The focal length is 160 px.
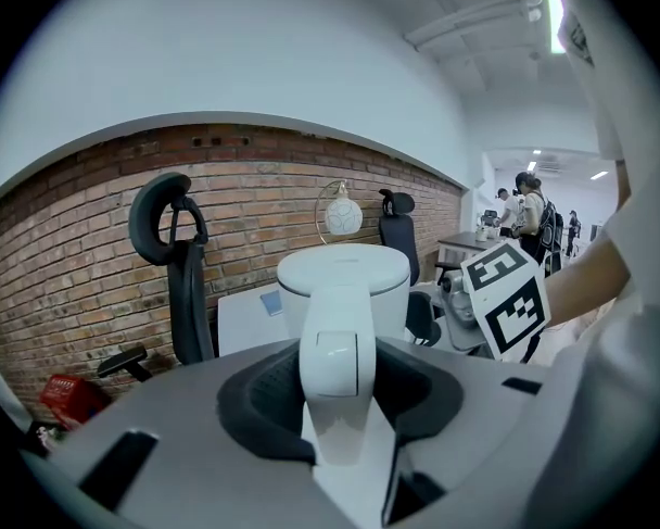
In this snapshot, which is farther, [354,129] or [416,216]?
[416,216]

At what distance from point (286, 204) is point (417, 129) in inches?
45.94

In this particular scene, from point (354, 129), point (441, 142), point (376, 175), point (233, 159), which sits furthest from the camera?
point (441, 142)

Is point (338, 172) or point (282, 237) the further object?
point (338, 172)

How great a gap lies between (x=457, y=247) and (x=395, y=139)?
116.8 cm

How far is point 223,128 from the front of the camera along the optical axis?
1.636 feet

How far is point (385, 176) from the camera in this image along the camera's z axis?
3.507 feet

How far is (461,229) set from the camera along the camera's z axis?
6.991 ft

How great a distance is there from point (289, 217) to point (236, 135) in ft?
1.479

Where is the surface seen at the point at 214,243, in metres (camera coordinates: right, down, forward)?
(-0.490, -0.084, 0.613)

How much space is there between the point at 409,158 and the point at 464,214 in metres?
1.856

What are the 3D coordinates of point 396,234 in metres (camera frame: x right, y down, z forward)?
(0.401, -0.183, 0.925)

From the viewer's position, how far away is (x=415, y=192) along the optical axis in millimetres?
1319

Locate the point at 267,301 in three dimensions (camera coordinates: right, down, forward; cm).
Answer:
(-23.7, 14.0, 59.5)

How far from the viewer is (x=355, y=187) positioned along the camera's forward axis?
94.4cm

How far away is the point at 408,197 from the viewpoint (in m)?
1.003

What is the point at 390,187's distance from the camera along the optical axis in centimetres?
112.0

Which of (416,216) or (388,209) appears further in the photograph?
(416,216)

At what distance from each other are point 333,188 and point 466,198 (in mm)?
2426

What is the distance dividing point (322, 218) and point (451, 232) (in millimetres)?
2212

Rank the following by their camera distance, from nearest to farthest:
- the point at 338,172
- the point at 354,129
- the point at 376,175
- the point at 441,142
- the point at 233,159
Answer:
the point at 233,159
the point at 354,129
the point at 338,172
the point at 376,175
the point at 441,142

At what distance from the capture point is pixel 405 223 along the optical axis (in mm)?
1001

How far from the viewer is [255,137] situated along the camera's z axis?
1.912 ft
